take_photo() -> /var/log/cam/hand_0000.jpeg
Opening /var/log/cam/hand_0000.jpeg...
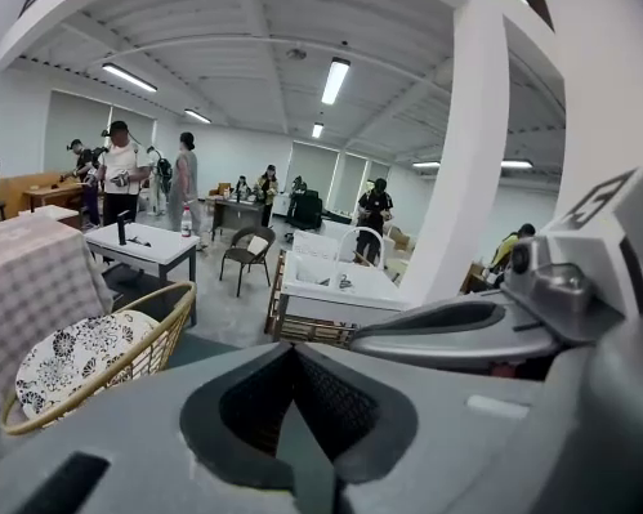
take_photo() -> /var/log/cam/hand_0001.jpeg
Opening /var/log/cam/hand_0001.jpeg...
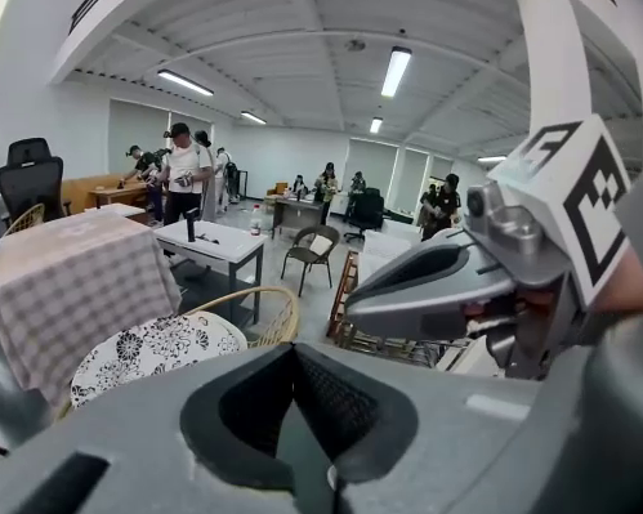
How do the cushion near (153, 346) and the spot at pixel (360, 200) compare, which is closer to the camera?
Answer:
cushion near (153, 346)
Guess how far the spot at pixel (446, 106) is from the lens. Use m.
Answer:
2.54
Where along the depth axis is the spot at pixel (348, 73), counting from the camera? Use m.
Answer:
2.34
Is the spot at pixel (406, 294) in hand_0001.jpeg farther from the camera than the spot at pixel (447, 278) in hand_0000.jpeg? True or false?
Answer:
false
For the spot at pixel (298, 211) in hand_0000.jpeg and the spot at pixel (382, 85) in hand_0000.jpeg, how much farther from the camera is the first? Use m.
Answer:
1.96
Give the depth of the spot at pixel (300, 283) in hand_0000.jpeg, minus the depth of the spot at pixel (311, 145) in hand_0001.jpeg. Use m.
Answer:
-4.11
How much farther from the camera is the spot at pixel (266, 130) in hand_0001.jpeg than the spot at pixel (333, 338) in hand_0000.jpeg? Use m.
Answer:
3.24
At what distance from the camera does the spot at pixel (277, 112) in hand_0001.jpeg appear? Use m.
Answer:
4.53
